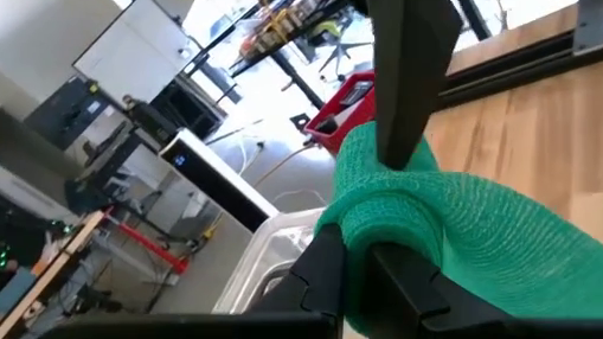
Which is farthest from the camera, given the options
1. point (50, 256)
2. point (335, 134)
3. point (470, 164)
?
point (50, 256)

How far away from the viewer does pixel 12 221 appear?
315.9cm

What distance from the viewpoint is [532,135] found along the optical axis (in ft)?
1.638

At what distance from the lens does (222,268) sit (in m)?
2.833

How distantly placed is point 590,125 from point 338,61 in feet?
10.443

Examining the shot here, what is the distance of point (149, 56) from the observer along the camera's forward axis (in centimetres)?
432.8

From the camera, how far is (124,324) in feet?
0.117

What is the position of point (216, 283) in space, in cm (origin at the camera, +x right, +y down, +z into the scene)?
(-61.0, 82.1, 273.5)

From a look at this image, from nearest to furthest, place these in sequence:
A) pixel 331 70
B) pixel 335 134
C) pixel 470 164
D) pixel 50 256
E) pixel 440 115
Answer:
pixel 470 164 → pixel 440 115 → pixel 335 134 → pixel 50 256 → pixel 331 70

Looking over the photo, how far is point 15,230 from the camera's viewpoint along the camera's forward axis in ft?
10.288

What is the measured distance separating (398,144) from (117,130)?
3625 millimetres

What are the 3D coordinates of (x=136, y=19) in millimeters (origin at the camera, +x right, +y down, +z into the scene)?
(-1789, -1628, 4231)

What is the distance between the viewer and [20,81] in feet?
12.717

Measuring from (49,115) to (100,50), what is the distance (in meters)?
1.419

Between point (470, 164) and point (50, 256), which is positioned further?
point (50, 256)

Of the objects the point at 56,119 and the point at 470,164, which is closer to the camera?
the point at 470,164

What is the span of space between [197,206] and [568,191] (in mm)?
3690

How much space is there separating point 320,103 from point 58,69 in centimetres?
282.1

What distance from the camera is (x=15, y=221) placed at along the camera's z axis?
3168mm

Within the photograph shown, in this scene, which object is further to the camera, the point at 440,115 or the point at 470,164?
the point at 440,115

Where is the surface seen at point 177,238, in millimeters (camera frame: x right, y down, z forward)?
(-1170, 655, 3613)

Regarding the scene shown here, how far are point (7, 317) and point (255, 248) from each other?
2.769 m

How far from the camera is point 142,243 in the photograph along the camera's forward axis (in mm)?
3229
